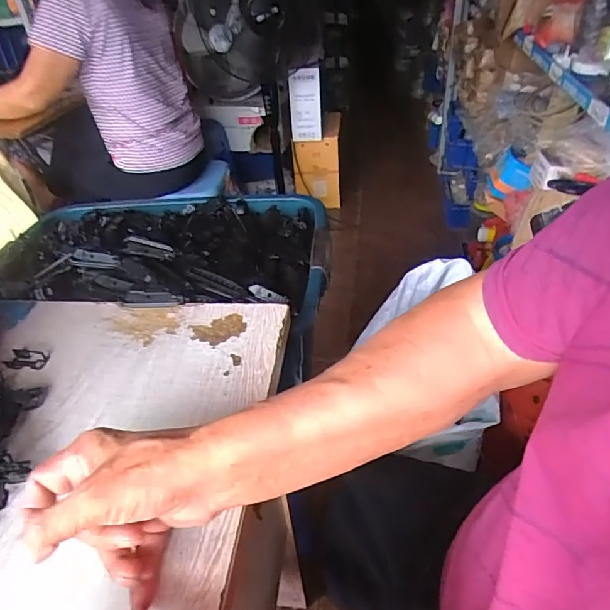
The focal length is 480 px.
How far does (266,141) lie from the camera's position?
7.530 ft

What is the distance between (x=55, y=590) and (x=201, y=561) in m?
0.102

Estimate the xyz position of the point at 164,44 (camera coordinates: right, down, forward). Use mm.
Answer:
(-425, -791, 1498)

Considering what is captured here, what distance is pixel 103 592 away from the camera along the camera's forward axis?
1.059 feet

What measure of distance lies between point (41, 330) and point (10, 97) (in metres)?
1.017

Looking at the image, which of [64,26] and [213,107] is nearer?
[64,26]

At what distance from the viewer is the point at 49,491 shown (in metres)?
0.311

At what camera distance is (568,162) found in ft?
3.125

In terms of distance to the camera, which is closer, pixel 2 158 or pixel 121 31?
pixel 121 31

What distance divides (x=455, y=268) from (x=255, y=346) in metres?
0.464

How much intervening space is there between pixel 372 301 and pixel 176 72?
106.9 cm

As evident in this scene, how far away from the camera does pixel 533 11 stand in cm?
122.5

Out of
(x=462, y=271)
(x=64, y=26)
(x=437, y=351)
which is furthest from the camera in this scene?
(x=64, y=26)

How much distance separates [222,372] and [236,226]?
1.235 feet

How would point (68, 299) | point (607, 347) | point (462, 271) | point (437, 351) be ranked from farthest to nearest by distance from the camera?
1. point (462, 271)
2. point (68, 299)
3. point (437, 351)
4. point (607, 347)

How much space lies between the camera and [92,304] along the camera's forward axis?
59.2cm

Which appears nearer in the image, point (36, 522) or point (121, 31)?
point (36, 522)

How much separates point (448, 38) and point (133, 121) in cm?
156.8

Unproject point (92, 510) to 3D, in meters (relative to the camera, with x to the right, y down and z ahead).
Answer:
(-0.121, 0.117, 0.273)

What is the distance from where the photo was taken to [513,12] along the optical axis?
1258 mm

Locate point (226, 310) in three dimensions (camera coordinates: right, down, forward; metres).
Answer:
(-0.091, 0.007, 0.561)

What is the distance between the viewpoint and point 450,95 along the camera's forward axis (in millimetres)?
2384

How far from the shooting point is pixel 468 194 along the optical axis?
7.017 feet
